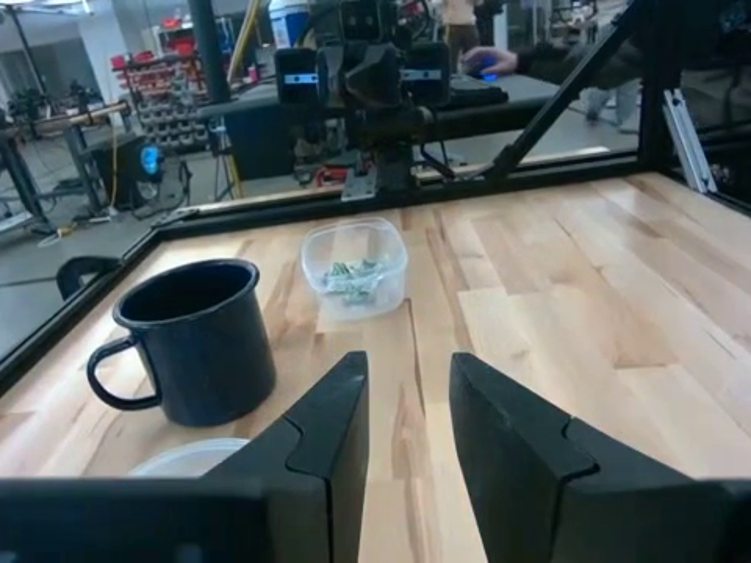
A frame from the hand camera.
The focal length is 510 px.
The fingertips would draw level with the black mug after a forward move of sixteen centimetres.
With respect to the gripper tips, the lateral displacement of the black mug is nine centimetres to the left.
